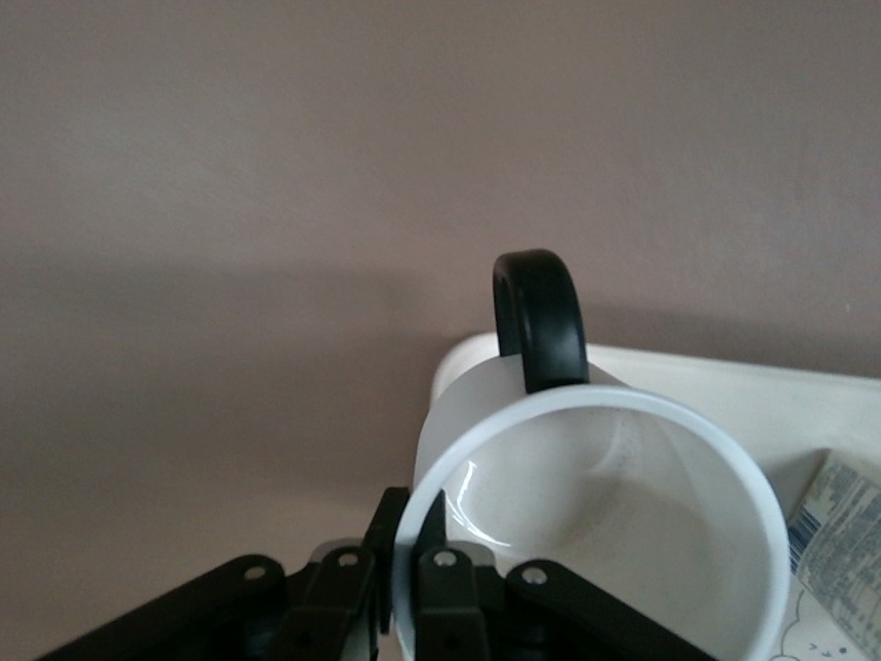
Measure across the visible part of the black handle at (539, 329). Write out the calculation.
True span ~ 3.7 cm
Endpoints: (528, 250), (548, 389)
Apparent span = sqrt((548 - 528)**2 + (389 - 250)**2) = 140 px
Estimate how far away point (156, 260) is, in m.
0.299
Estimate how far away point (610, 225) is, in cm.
28.6
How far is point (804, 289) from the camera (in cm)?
28.6
